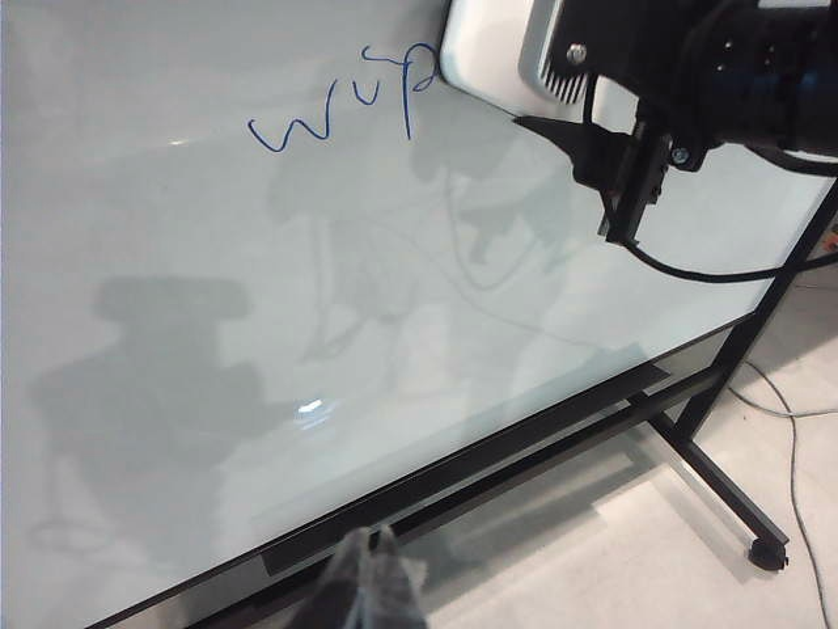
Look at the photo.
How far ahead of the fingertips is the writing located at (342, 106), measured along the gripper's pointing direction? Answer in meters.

0.304m

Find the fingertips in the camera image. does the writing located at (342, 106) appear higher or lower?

Higher

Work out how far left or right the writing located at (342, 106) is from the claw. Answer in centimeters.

Left by 4.6cm

